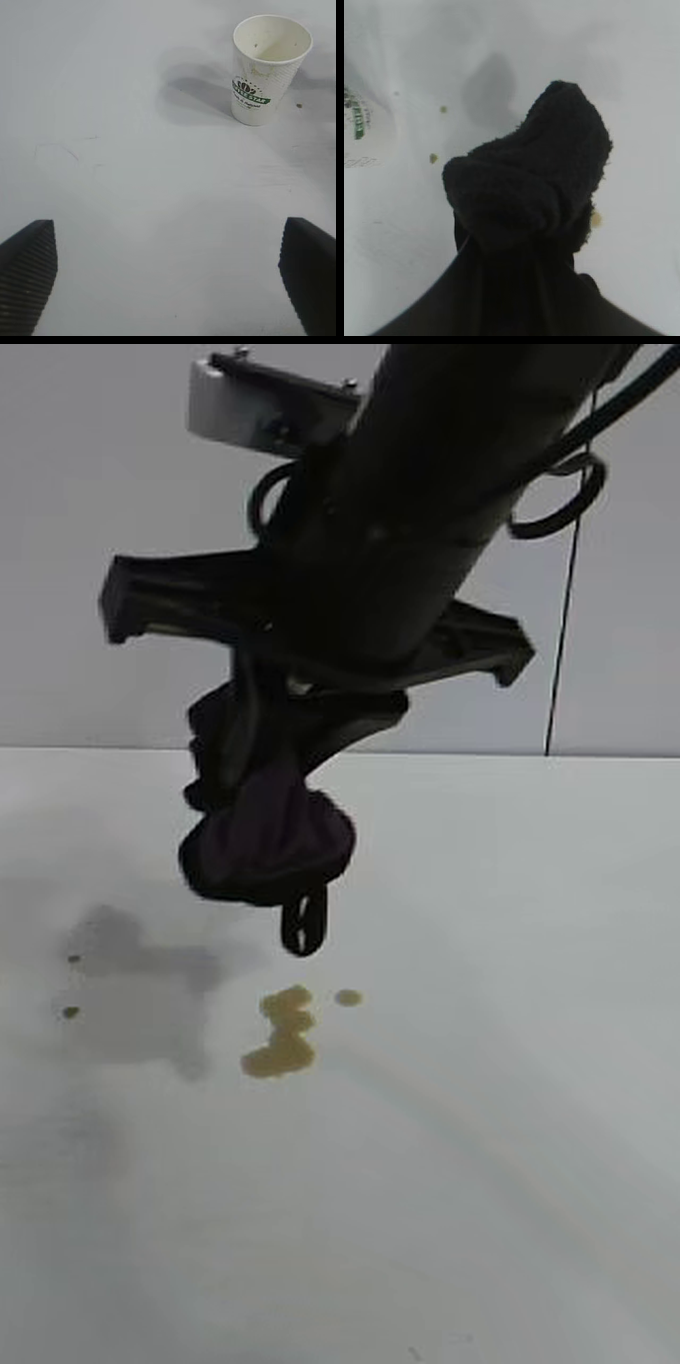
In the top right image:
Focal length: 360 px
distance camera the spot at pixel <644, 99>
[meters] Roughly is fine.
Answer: approx. 0.25 meters
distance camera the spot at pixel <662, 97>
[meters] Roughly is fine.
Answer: approx. 0.24 meters
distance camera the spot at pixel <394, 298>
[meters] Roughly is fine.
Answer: approx. 0.28 meters
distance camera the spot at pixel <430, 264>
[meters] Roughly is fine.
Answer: approx. 0.27 meters
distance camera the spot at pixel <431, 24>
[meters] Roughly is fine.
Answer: approx. 0.29 meters
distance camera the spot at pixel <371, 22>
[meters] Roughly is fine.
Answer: approx. 0.30 meters
